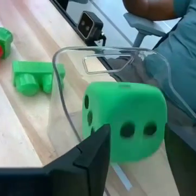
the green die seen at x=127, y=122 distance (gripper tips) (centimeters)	3
